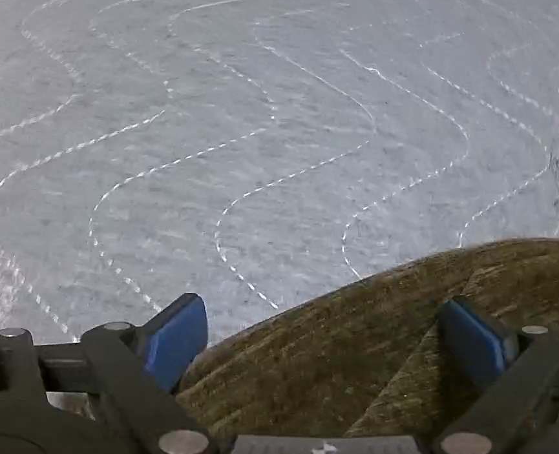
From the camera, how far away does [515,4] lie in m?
0.370

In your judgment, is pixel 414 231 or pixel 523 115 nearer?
pixel 414 231

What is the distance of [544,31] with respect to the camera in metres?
0.350

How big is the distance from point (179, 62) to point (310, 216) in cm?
13.2

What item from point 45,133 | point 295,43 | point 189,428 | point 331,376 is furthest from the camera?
point 295,43

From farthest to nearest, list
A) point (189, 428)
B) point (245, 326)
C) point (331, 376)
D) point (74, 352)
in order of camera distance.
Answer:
point (245, 326)
point (331, 376)
point (74, 352)
point (189, 428)

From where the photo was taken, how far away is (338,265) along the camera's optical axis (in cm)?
20.8

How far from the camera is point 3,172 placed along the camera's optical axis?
217 mm

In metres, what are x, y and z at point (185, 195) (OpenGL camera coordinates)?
(-0.044, 0.014, -0.221)

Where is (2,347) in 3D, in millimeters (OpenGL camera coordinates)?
(-60, -27, -88)

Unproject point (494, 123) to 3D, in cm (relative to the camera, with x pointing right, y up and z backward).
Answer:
(13.4, 6.4, -27.0)

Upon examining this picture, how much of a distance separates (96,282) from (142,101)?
0.111 metres

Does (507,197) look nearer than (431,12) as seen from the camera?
Yes

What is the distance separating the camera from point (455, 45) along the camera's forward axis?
1.032 ft

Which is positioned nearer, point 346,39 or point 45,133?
point 45,133

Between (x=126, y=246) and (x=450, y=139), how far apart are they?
0.186 metres

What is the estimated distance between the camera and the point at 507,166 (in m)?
0.251

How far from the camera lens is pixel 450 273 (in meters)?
0.146

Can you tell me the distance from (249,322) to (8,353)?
0.375ft

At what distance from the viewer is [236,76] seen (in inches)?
10.63

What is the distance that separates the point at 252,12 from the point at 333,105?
0.350ft

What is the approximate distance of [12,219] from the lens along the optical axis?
20.3 cm

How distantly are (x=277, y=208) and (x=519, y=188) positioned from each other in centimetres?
13.8
